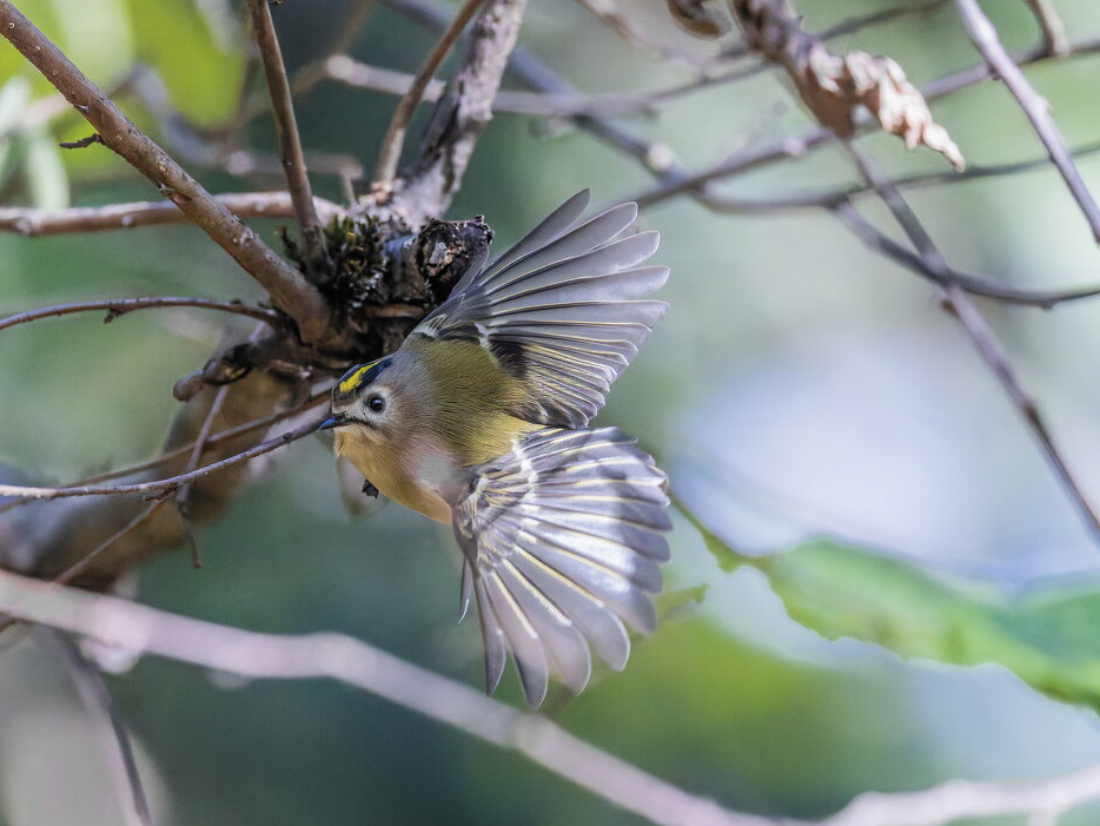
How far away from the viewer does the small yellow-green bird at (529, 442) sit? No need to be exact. Looks like 42cm.
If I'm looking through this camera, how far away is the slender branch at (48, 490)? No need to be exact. The slender branch at (48, 490) sits about 39cm away.
